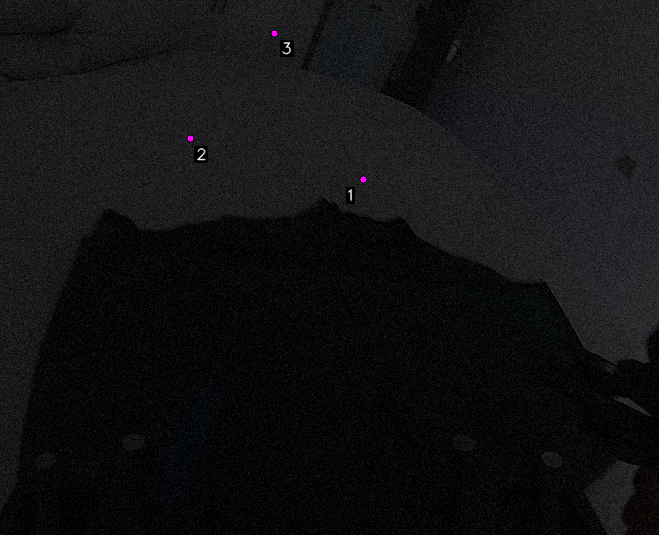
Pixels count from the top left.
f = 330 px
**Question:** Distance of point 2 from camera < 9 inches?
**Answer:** no

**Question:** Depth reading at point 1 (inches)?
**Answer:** 17

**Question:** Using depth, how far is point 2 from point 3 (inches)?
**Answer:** 75

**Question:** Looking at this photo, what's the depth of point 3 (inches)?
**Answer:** 67

